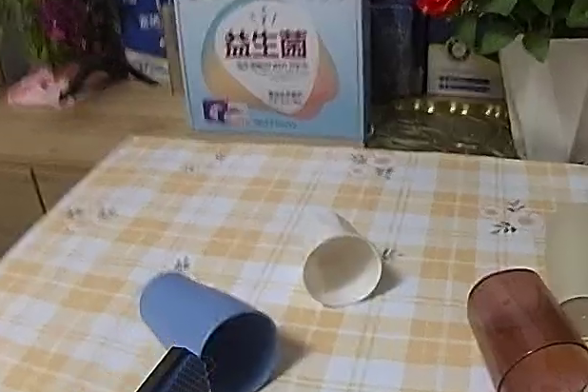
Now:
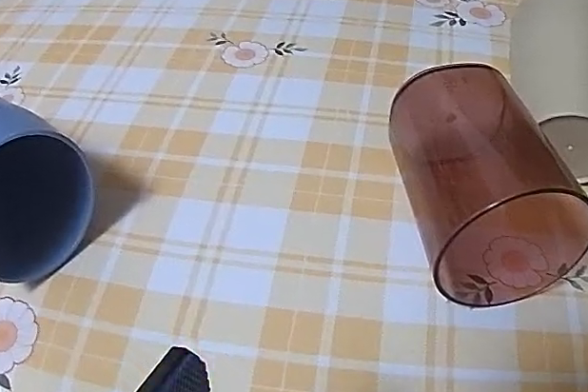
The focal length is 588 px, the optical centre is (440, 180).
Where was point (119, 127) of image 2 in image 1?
[279, 307]
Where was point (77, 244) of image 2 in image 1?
[264, 381]
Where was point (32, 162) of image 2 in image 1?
[232, 327]
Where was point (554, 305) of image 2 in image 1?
out of view
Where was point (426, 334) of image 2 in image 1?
out of view
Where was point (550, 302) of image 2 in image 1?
out of view
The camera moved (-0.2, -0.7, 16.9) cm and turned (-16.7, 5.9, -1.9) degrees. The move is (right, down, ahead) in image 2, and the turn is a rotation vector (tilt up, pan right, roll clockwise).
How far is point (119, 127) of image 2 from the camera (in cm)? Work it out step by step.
In image 1: (279, 307)
Lens distortion: too large to triangulate
Depth by eye ≈ 29.7 cm
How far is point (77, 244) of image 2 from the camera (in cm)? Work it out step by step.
In image 1: (264, 381)
Lens distortion: too large to triangulate
Depth by eye ≈ 23.3 cm
